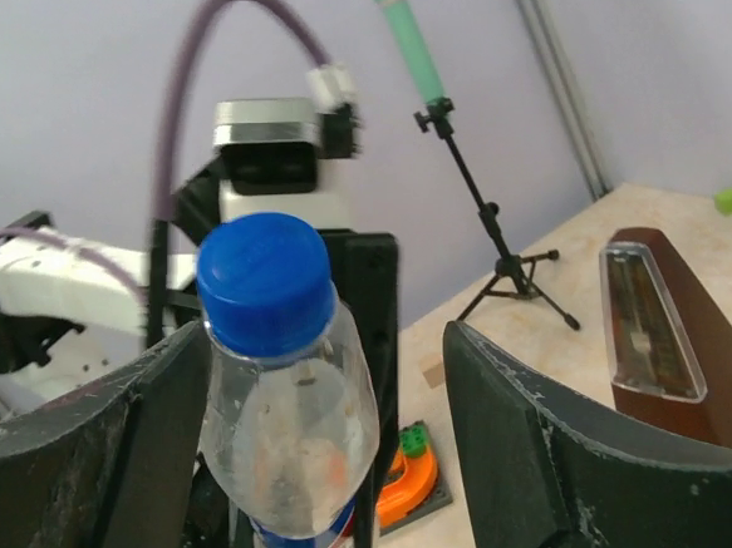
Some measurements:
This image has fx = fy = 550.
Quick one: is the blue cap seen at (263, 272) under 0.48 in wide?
No.
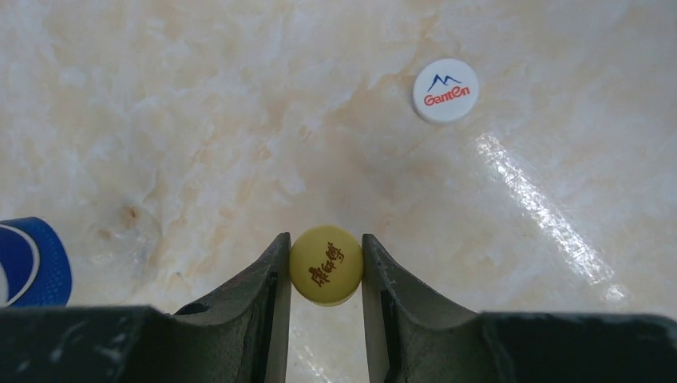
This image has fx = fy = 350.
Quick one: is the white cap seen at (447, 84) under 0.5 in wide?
No.
